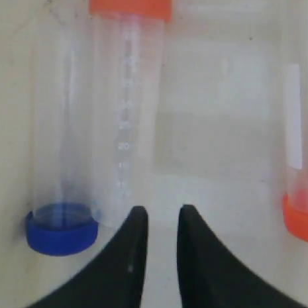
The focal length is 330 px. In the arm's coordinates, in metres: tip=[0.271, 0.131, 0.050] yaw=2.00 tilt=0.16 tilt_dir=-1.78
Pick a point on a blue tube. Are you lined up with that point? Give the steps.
Blue tube: at (64, 164)
Going straight down, the gripper lands at: (175, 178)
Error right in the image ≈ -0.061 m
Error up in the image ≈ 0.005 m
Image right, in the arm's axes = (cos(yaw), sin(yaw)) = (cos(2.00), sin(2.00)) = (-0.416, 0.909)
Image up, in the arm's axes = (-sin(yaw), cos(yaw)) = (-0.909, -0.416)
Move = error right × image right + error up × image up = -0.061 × (-0.416, 0.909) + 0.005 × (-0.909, -0.416) = (0.021, -0.058) m
New position = tip + move = (0.271, 0.131) + (0.021, -0.058) = (0.292, 0.073) m
Distance to move = √(0.021² + (-0.058)²) = 0.062 m
Lined up (within 0.02 m)? 0.062 ≥ 0.02, so no
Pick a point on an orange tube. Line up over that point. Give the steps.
Orange tube: at (130, 97)
Going straight down, the gripper lands at: (175, 178)
Error right in the image ≈ -0.025 m
Error up in the image ≈ 0.041 m
Image right, in the arm's axes = (cos(yaw), sin(yaw)) = (cos(2.00), sin(2.00)) = (-0.416, 0.909)
Image up, in the arm's axes = (-sin(yaw), cos(yaw)) = (-0.909, -0.416)
Move = error right × image right + error up × image up = -0.025 × (-0.416, 0.909) + 0.041 × (-0.909, -0.416) = (-0.027, -0.040) m
New position = tip + move = (0.271, 0.131) + (-0.027, -0.040) = (0.244, 0.091) m
Distance to move = √((-0.027)² + (-0.040)²) = 0.048 m
Lined up already (within 0.02 m)? 0.048 ≥ 0.02, so no
